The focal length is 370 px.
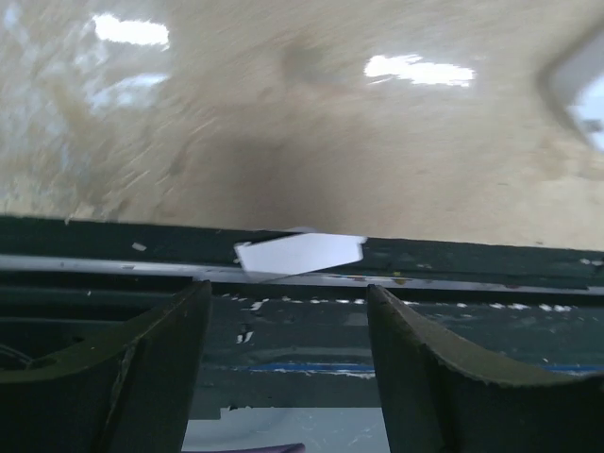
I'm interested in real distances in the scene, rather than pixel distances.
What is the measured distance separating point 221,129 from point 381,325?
8.7cm

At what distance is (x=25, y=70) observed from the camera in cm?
11.4

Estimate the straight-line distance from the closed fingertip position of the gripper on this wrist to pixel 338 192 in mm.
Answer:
45

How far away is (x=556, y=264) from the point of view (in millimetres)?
194

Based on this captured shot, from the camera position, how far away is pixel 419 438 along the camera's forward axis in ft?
0.270

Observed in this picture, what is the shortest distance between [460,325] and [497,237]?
64 millimetres

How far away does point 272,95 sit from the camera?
124 millimetres

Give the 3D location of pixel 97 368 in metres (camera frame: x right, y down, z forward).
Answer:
(-0.039, 0.026, 0.068)

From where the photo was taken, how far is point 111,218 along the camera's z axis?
15.1cm

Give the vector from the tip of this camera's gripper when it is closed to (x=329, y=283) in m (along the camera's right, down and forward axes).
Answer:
(0.019, 0.004, 0.043)

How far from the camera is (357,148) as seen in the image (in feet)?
0.456

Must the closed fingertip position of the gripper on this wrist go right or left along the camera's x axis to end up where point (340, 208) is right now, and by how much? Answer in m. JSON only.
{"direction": "right", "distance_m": 0.022}

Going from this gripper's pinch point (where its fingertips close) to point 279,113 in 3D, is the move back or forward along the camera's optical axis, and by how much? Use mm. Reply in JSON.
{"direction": "back", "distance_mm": 20}

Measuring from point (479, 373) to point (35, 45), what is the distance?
0.146 m

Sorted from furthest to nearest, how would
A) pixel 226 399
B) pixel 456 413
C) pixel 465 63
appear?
pixel 226 399 > pixel 465 63 > pixel 456 413

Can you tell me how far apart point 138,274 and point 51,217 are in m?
0.045

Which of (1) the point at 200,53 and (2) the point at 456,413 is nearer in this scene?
(2) the point at 456,413

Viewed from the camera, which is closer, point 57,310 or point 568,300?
point 57,310

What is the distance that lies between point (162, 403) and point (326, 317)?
111mm

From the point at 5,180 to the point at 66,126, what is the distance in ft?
0.122

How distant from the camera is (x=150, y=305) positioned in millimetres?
183

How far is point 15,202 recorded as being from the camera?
0.144m

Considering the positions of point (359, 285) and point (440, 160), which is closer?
point (440, 160)

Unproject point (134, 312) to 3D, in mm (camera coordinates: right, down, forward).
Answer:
(-87, 42, 182)

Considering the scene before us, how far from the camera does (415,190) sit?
15.3cm

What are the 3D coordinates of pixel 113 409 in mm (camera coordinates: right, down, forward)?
(-39, 36, 73)

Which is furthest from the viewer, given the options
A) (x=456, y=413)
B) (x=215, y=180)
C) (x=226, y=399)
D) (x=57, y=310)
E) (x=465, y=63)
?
(x=226, y=399)
